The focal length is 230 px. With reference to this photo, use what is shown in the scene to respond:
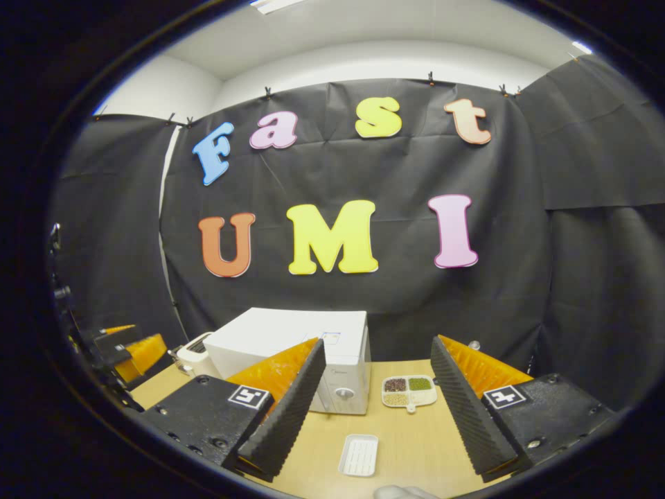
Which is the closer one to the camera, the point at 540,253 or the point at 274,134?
the point at 540,253

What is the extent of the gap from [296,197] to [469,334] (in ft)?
3.149

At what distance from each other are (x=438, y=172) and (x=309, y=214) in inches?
21.36

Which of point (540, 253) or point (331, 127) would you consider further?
point (331, 127)

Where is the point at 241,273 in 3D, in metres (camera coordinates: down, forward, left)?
(0.114, 0.915, 0.404)

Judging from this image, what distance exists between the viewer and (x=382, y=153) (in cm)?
79.9

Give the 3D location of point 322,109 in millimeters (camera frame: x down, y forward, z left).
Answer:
(-724, 833, 81)

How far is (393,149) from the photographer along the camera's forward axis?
30.93 inches

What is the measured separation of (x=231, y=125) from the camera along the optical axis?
0.884 m

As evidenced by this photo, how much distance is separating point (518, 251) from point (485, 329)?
1.295ft

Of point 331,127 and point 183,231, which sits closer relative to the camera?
point 331,127

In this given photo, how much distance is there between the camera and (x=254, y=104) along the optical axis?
0.859m

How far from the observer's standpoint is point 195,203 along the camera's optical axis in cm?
95.0

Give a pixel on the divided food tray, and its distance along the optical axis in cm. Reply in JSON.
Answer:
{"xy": [410, 391], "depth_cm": 49.1}

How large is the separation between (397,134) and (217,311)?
1.226m

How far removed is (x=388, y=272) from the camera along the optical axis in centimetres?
80.6

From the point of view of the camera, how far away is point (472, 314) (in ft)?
2.369

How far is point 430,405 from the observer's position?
415 millimetres

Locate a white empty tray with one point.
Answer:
(359, 455)
